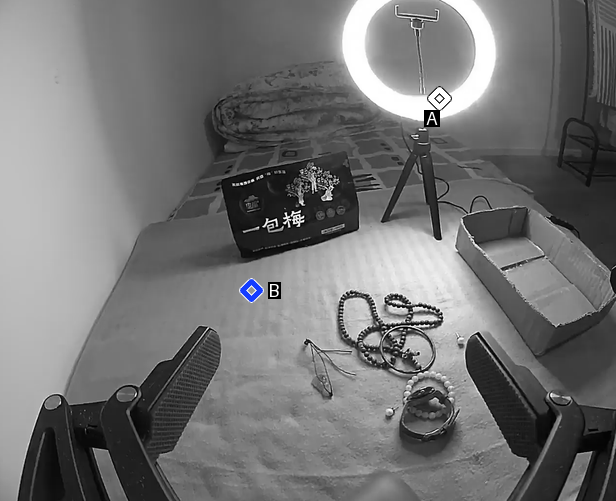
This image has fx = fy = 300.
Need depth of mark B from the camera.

0.48 m

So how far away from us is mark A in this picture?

0.43 m

